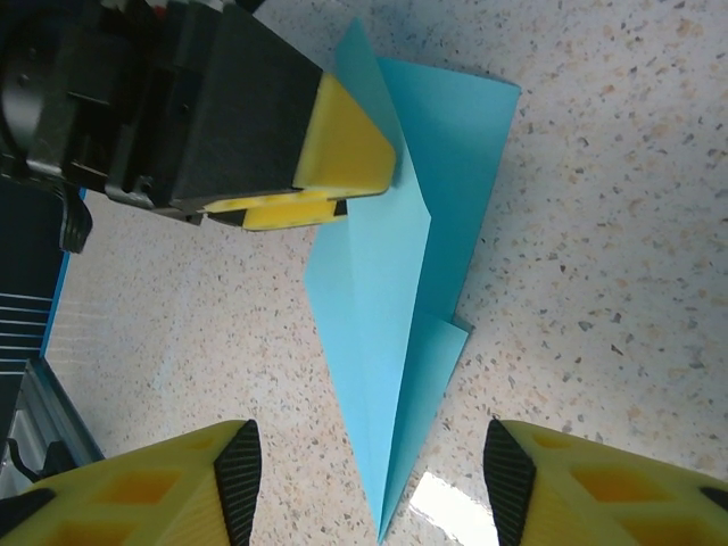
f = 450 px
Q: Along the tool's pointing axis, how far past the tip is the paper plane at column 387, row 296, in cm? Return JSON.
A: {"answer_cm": 7.8}
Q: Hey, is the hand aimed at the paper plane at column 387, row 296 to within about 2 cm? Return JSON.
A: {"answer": true}
